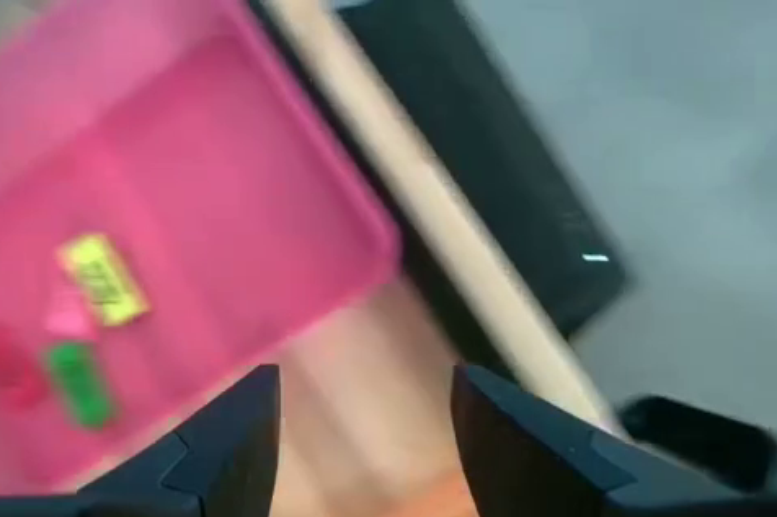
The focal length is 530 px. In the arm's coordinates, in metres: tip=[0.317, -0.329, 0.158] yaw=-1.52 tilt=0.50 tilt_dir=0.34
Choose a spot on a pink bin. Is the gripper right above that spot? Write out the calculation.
Pink bin: at (167, 214)
Going straight down, the gripper lands at: (390, 369)
Gap right in the picture: about -0.120 m
Gap up in the picture: about 0.083 m
Picture right, in the arm's axes = (cos(yaw), sin(yaw)) = (cos(-1.52), sin(-1.52)) = (0.051, -0.999)
Picture up, in the arm's axes = (-sin(yaw), cos(yaw)) = (0.999, 0.051)
Move = gap right * picture right + gap up * picture up = -0.120 * (0.051, -0.999) + 0.083 * (0.999, 0.051) = (0.077, 0.124) m
Target = tip + move = (0.317, -0.329) + (0.077, 0.124) = (0.394, -0.205) m
Length of the move = sqrt(0.077^2 + 0.124^2) = 0.146 m
Lined up (within 0.02 m)? 0.146 >= 0.02, so no
